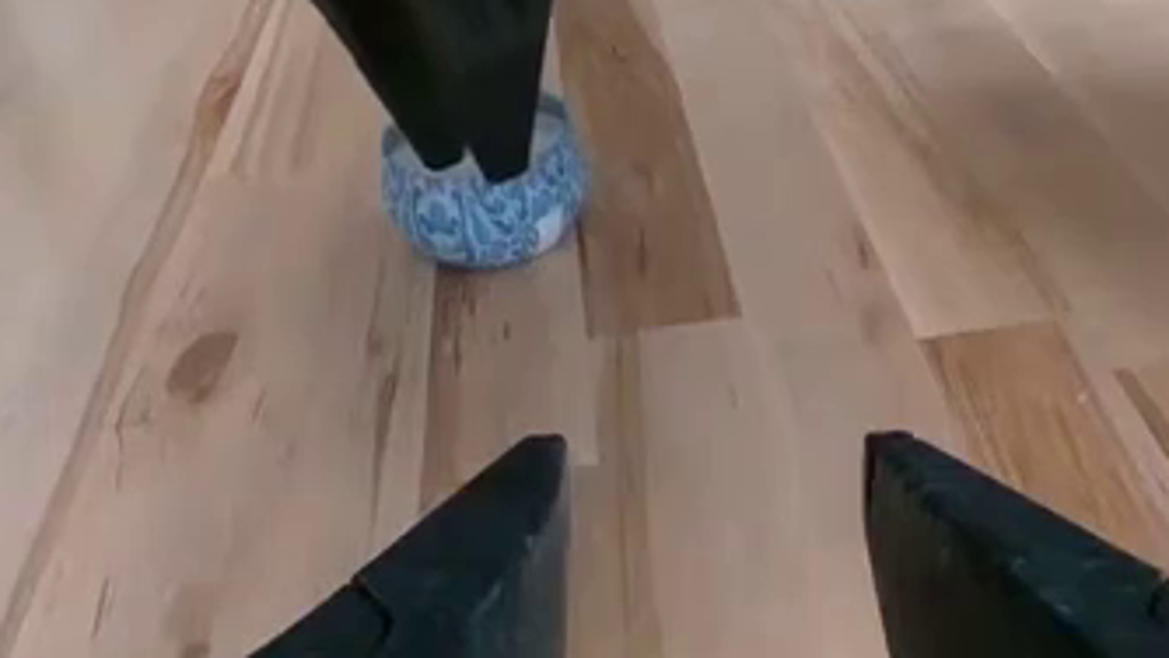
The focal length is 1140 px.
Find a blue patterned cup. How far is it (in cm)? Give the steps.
Position in the image: (477, 225)
Edge pixels: (385, 209), (584, 170)
Size in pixels = √((584 − 385)² + (209 − 170)²) = 203 px
Physical size ≈ 6.1 cm
Depth = focal length × physical size ÷ size in pixels = 1140 × 6.1 ÷ 203 = 34.3 cm
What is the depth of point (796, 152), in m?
0.392
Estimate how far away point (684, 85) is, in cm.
43.8
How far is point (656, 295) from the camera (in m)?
0.333
